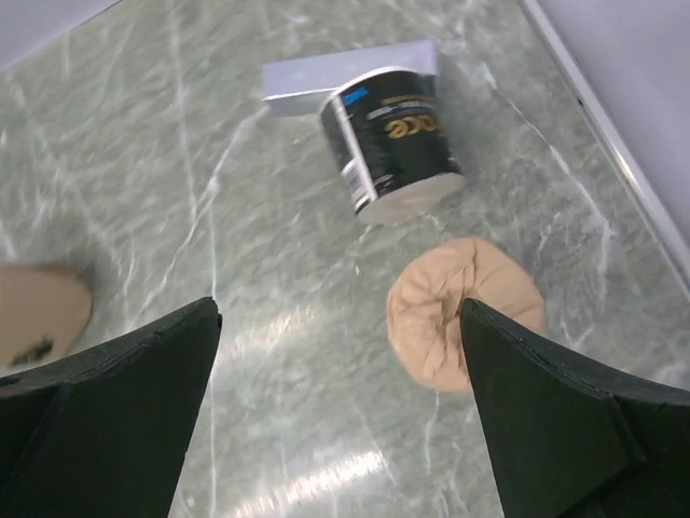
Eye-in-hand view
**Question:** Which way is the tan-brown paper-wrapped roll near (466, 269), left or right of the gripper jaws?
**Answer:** right

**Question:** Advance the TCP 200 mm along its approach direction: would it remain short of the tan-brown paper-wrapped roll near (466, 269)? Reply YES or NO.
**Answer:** NO

